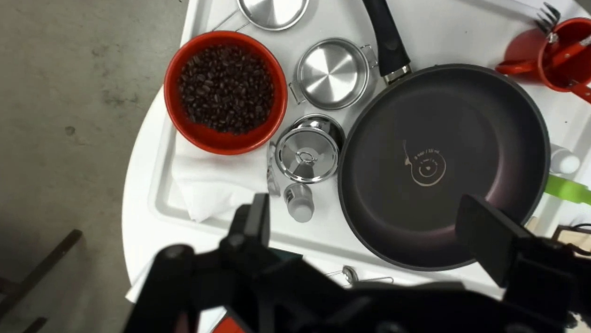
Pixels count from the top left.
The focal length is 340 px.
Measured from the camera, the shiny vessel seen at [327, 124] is 0.52 metres away.
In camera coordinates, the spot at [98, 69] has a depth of 1.21 metres.
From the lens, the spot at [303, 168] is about 0.54 metres away.
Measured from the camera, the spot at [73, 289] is 1.43 metres away.
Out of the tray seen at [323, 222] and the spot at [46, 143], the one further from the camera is the spot at [46, 143].
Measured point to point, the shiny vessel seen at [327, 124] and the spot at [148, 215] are 0.32 metres apart.
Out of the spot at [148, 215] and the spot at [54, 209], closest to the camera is the spot at [148, 215].
